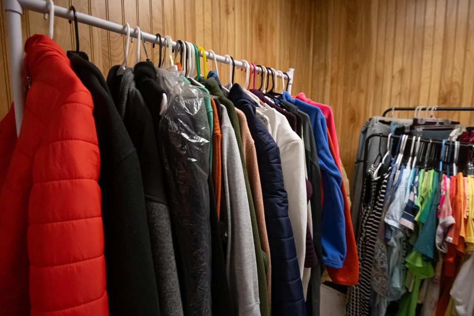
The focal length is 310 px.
From the viewpoint of this shot, is the yellow hanger at (204, 61) under 63 cm away?
no
Which sits closer to the camera, the black plastic hanger at (75, 27) or the fleece fabric sleeve at (329, 191), in this frame?
It's the black plastic hanger.
i need the depth for the tan knit sweater
In cm, please.
I'd estimate 78.1 cm.
